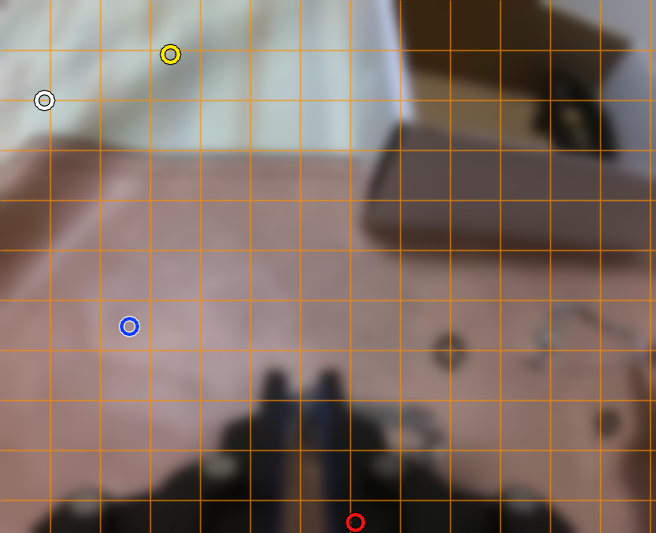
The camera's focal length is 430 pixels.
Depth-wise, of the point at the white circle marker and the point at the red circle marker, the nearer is the point at the red circle marker.
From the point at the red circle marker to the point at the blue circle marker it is 128 mm.
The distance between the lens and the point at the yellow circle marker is 193 mm.
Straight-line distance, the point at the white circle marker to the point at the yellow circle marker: 79 mm.
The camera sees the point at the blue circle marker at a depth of 158 mm.
